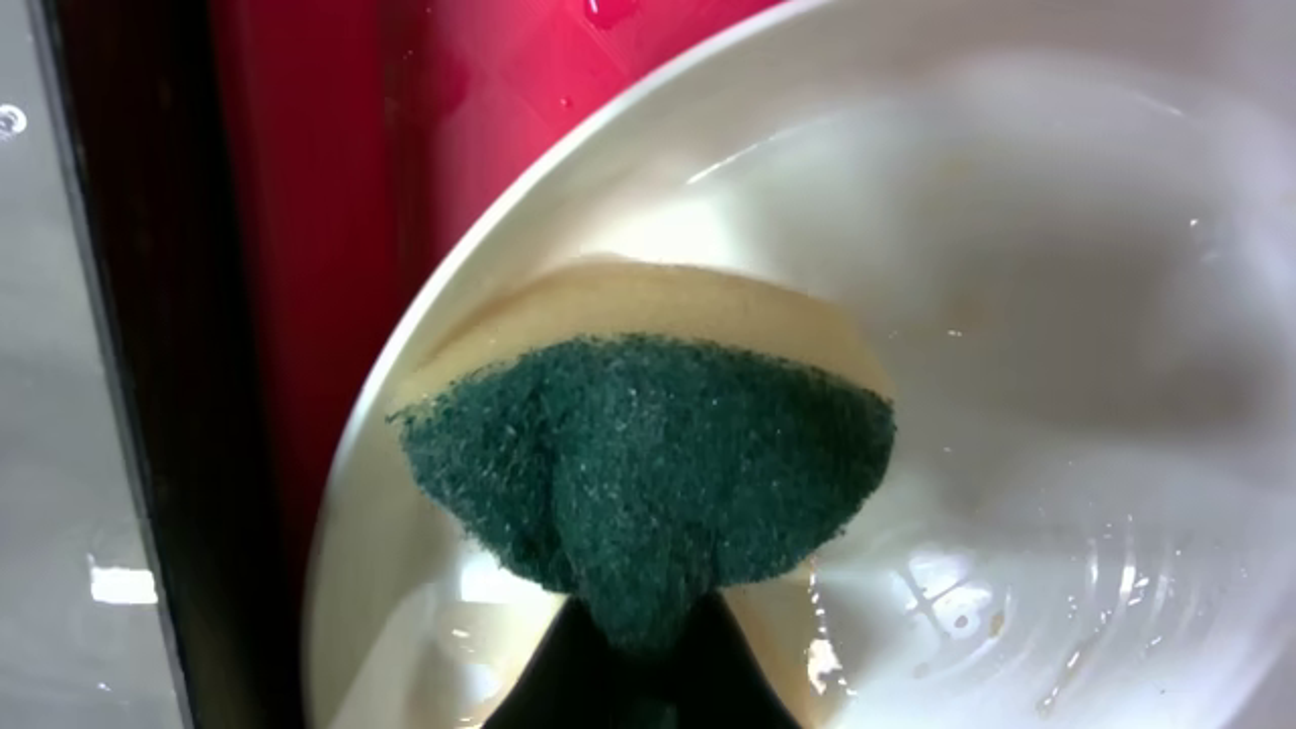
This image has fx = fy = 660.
> how far is the sponge from the camera along each axis (x right, y up, z backward)? give three numbers in centimetres.
(0.0, -0.6, -7.2)
